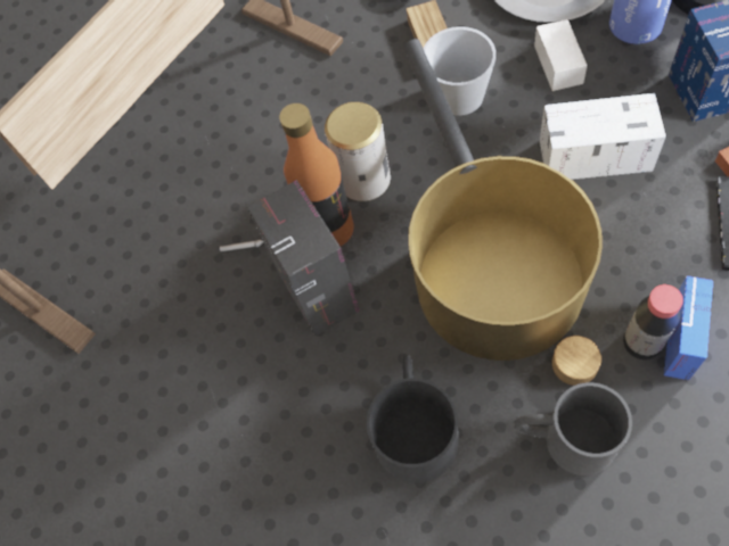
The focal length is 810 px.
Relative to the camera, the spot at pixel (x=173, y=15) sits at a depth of 924 millimetres.
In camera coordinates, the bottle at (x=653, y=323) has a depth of 810 millimetres.
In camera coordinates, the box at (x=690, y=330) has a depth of 825 millimetres.
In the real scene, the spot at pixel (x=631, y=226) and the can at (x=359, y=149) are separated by 338 millimetres, point to point.
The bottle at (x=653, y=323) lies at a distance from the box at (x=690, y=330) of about 47 millimetres.
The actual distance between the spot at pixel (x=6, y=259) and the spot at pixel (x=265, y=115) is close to 385 millimetres.
